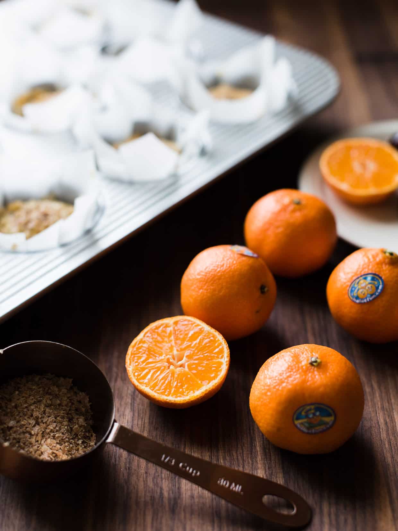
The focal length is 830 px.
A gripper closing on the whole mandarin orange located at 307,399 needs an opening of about 6 centimetres.
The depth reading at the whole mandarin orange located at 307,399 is 41 centimetres.
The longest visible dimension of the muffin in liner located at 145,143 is 9 centimetres.
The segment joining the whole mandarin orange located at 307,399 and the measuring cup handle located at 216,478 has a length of 6 centimetres.
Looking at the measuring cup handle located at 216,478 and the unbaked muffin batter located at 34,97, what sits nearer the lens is the measuring cup handle.
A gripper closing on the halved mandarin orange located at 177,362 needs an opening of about 6 centimetres.
